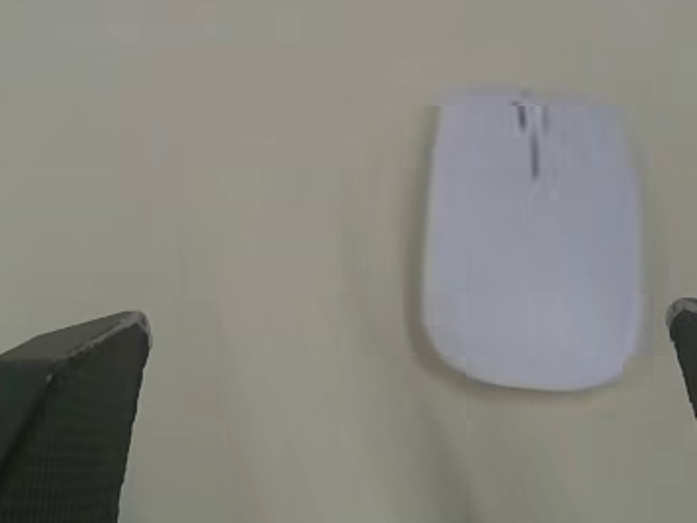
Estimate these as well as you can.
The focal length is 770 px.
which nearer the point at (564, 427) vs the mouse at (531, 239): The point at (564, 427)
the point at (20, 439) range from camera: 6.4 cm
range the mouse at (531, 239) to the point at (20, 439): 15.8 cm
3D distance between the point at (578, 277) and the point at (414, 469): 6.5 cm
